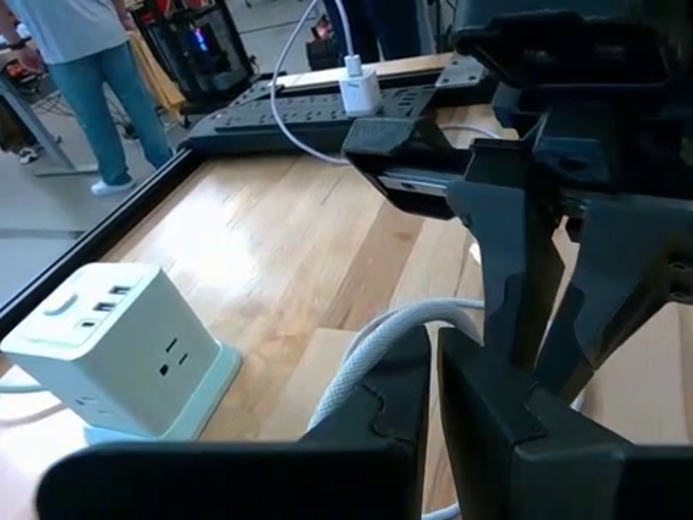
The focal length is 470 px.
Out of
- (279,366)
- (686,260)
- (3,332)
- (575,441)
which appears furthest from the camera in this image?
(3,332)

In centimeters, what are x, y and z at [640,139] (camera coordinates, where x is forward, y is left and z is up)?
(12.7, -8.5, 3.5)

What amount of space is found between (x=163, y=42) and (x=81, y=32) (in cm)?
97.2

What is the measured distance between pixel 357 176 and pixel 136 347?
0.27 m

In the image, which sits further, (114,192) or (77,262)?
(114,192)

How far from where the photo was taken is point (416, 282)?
0.32 meters

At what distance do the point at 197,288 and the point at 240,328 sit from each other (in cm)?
7.5

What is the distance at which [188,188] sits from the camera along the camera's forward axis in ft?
1.79

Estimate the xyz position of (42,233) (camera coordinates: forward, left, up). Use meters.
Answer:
(2.795, 1.709, 0.150)

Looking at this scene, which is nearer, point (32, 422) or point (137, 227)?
point (32, 422)

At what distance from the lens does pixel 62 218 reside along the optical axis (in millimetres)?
2868

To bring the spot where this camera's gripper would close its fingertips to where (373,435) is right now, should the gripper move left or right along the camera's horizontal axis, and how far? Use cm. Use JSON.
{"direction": "left", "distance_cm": 1.7}

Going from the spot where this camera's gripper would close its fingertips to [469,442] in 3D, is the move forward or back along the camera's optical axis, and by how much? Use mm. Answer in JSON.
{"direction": "back", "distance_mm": 32}

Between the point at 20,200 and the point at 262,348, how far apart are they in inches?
145.12

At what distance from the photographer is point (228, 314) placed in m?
0.35

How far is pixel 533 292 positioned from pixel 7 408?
37.1 centimetres

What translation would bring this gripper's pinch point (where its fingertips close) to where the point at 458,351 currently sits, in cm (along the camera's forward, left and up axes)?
(-2.1, -0.1, 0.3)

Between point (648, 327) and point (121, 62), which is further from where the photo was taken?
point (121, 62)

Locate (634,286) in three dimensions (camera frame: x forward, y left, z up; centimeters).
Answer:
(11.6, -7.6, -0.7)

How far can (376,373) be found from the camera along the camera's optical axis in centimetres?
7.7

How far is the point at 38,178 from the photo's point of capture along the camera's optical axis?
3542mm

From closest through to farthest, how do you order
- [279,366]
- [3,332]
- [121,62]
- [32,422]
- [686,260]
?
[686,260], [279,366], [32,422], [3,332], [121,62]

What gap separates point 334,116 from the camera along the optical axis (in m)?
0.49

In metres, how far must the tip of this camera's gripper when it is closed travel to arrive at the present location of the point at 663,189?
0.08

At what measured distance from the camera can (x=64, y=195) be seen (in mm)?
3140

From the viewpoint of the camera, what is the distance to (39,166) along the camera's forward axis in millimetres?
3646

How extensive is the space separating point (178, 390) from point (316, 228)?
18.2cm
